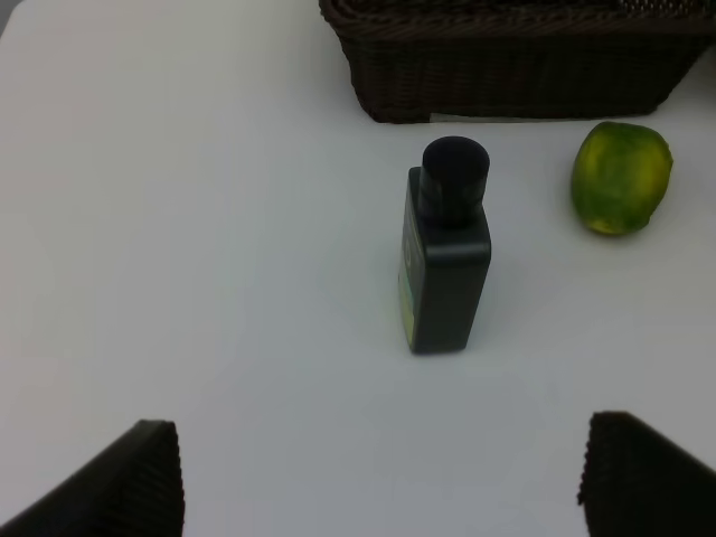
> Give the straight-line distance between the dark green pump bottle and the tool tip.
8.7 inches
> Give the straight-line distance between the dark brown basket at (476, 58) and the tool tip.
15.6 inches
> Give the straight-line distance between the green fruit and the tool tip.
14.3 inches
